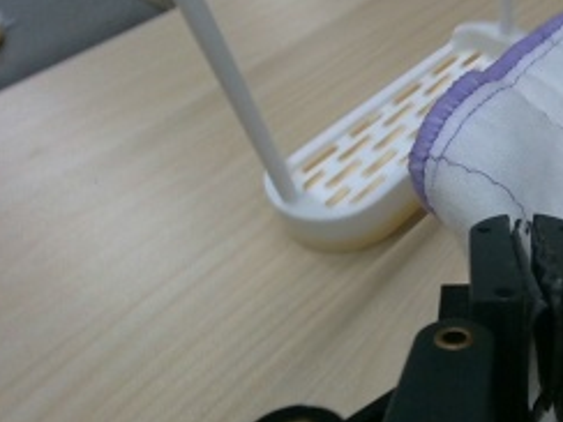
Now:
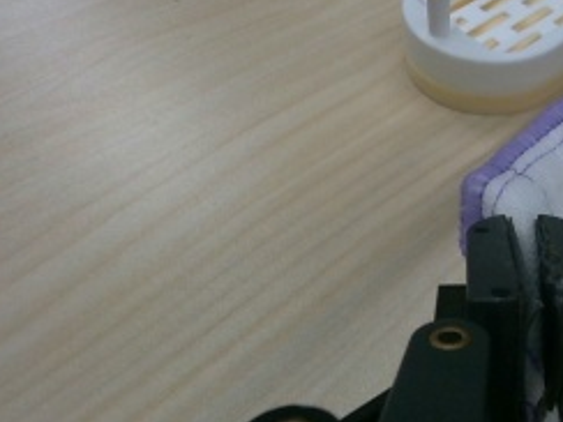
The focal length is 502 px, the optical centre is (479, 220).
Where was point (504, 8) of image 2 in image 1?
[358, 156]
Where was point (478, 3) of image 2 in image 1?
[338, 155]
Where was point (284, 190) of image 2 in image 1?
[180, 343]
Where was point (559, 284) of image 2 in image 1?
on the gripper
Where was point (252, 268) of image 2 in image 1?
[151, 417]
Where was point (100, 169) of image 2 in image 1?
[29, 347]
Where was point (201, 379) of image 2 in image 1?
out of view
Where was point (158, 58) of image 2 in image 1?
[80, 238]
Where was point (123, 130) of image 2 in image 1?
[50, 308]
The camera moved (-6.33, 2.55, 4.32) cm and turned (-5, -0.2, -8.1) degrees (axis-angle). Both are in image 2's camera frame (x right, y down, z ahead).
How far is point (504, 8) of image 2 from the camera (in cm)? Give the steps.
In image 1: (358, 156)
Lens distortion: small
Corrected for the turn = (358, 156) rotated by (5, 0.2, 8.1) degrees = (371, 94)
Disparity in x = 371 - 504 = -133 px
Pixels from centre = 371 - 479 = -108 px
Depth = (focal length × move right - pixels from centre × move ahead) / disparity = (502 × (-6.33) - (-108) × 4.32) / (-133) = (-3177.66 - (-466.56)) / (-133) = -2711.1 / (-133) = 20.4 cm
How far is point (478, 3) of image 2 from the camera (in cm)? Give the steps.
In image 1: (338, 155)
Lens distortion: small
Corrected for the turn = (338, 155) rotated by (5, 0.2, 8.1) degrees = (351, 90)
Disparity in x = 351 - 478 = -127 px
Pixels from centre = 351 - 479 = -128 px
Depth = (focal length × move right - pixels from centre × move ahead) / disparity = (502 × (-6.33) - (-128) × 4.32) / (-127) = (-3177.66 - (-552.96)) / (-127) = -2624.7 / (-127) = 20.7 cm
